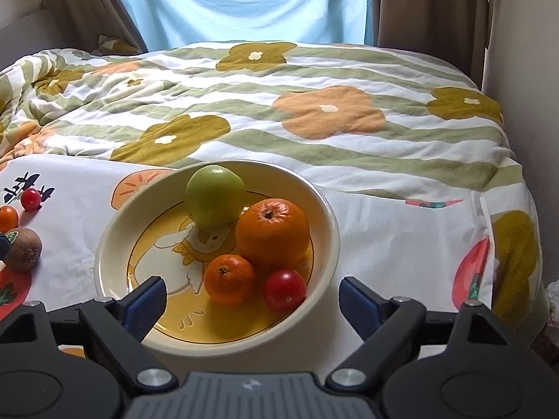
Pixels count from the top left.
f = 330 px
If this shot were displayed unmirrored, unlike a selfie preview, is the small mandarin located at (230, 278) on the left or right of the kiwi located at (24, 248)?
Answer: Right.
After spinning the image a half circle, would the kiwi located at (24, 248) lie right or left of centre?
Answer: Right.
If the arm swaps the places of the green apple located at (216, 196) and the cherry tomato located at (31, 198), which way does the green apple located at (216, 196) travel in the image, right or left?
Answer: Left.
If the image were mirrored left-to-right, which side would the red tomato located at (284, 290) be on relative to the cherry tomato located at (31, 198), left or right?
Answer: Left.
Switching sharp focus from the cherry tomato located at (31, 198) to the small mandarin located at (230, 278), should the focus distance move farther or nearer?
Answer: Nearer.
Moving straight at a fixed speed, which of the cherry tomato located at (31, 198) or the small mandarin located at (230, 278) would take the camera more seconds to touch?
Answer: The cherry tomato.
